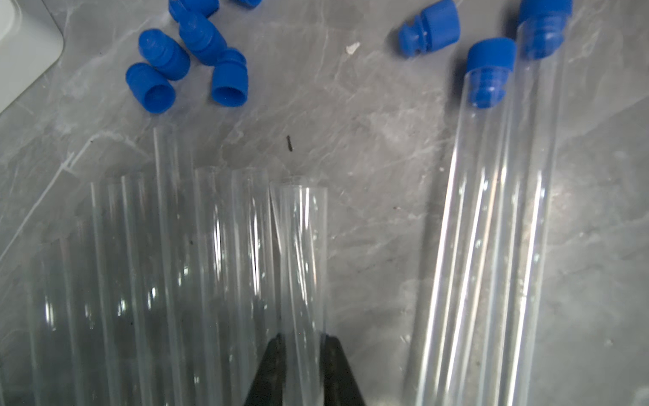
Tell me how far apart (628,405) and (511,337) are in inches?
1.61

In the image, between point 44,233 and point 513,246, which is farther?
point 44,233

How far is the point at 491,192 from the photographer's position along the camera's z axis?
11.5 cm

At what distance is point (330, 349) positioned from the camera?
8.7 centimetres

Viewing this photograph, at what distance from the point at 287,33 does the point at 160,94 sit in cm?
6.4

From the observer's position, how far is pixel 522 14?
109 mm

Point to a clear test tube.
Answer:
[298,265]

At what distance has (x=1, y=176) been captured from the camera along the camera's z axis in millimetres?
141

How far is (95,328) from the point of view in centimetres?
13.2

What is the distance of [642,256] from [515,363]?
0.188 ft

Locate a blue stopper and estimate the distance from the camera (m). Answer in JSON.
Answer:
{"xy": [491, 60], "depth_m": 0.104}

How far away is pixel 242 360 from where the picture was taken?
0.398 ft

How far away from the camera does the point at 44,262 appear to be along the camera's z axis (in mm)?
136

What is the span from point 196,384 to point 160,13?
164 millimetres

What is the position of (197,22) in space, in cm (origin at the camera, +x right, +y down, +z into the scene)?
(-5.3, -7.0, 11.3)

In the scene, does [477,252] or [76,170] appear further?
[76,170]

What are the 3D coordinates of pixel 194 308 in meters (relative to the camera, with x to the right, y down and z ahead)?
(-0.057, 0.043, 0.125)

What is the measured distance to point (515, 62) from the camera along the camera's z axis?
11.4cm
